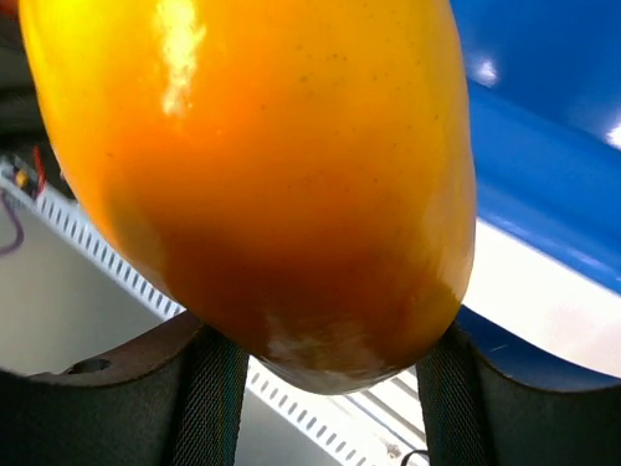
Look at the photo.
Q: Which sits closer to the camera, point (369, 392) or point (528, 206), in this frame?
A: point (528, 206)
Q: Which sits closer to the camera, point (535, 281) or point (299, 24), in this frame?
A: point (299, 24)
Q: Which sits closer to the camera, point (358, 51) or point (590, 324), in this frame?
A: point (358, 51)
